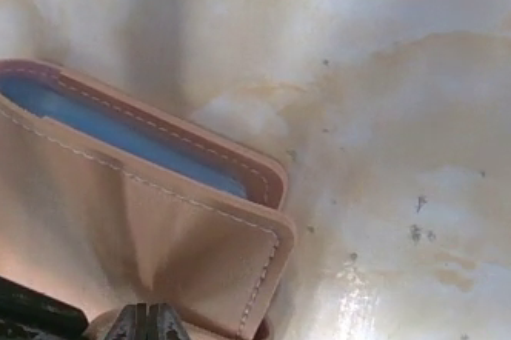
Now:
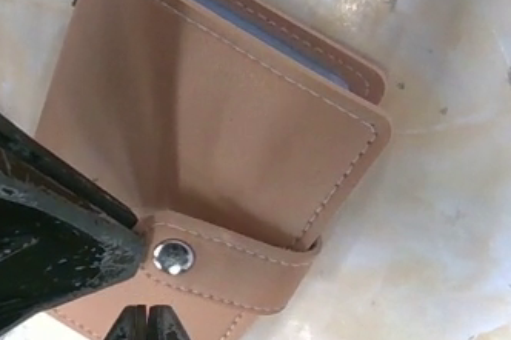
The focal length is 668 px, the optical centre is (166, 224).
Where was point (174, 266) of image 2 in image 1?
out of view
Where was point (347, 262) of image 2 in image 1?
out of view
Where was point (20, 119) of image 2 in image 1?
out of view
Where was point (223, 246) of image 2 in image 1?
out of view
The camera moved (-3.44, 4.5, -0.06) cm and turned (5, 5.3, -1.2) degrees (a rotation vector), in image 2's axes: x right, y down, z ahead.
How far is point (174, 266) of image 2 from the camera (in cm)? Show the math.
In image 1: out of view, so can't triangulate
Depth ~ 16.2 cm
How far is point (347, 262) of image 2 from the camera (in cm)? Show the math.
In image 1: out of view, so can't triangulate
Depth ~ 17.4 cm
